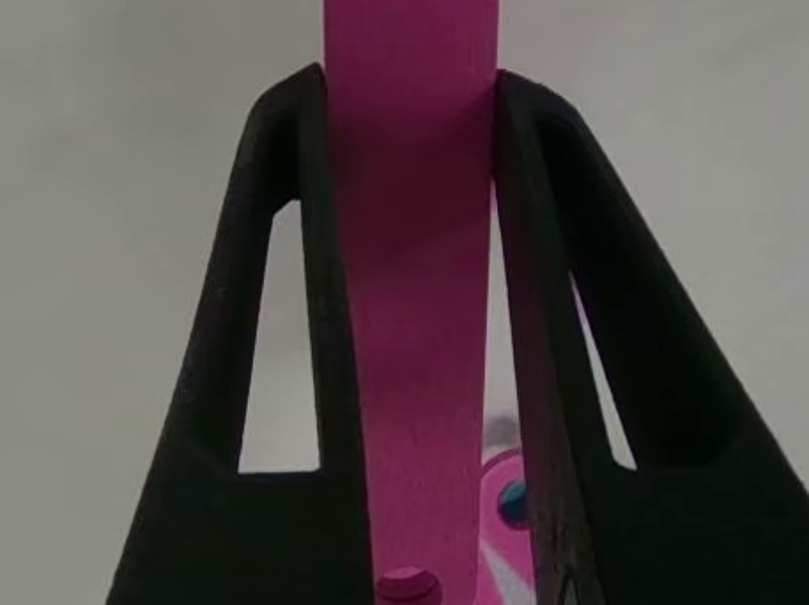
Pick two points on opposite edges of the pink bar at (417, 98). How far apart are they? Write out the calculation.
Physical span ≈ 1.7 cm
Opposite edges: (327, 100), (492, 98)
Span in pixels = √((492 - 327)² + (100 - 98)²) = 165 px
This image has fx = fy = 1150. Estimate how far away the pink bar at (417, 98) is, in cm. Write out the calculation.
Depth = focal length · physical span / span in pixels = 1150 · 1.7 / 165 = 11.8 cm
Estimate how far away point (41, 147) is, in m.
0.212
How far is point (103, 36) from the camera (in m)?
0.213
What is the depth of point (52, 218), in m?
0.212
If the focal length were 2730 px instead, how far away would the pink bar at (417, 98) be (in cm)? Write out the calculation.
Depth = focal length · physical span / span in pixels = 2730 · 1.7 / 165 = 28.1 cm
